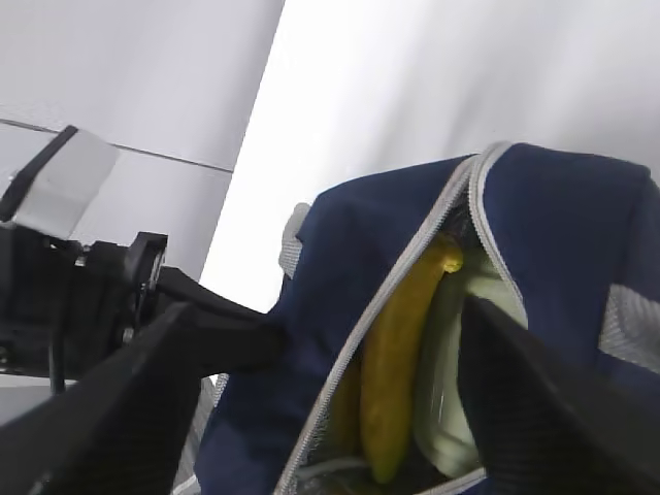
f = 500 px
How far is the point at x=135, y=361 away from the point at x=579, y=104 (centimeters)? Reply in plain English.
Straight line: 36.0 cm.
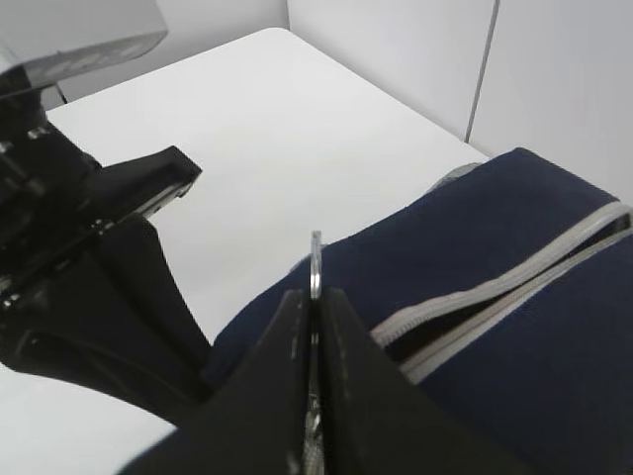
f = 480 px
How far is the point at x=468, y=117 away from the point at x=198, y=356 (centimeters)? Reply in plain English.
Straight line: 50.1 cm.
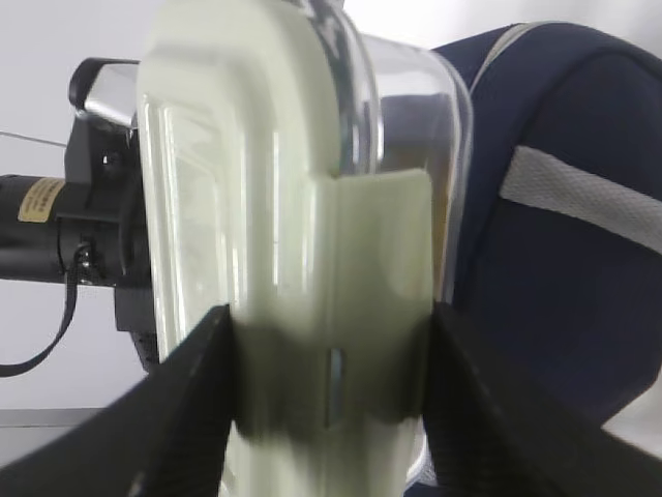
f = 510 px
How far is the point at x=189, y=451 away from the point at x=360, y=324 (centimeters)? Reply in plain English.
Straight line: 3.6 cm.
